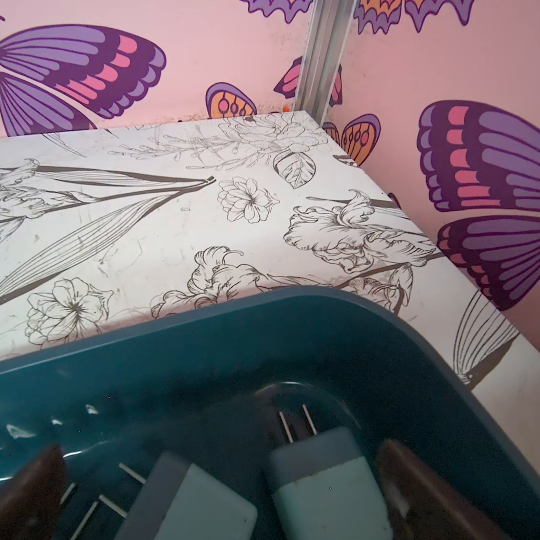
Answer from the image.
The approach depth from the fingertips to the dark teal bin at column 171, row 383 is about 0.058 meters.
The off-center distance of the dark teal bin from the gripper centerline is 0.027 meters to the left.
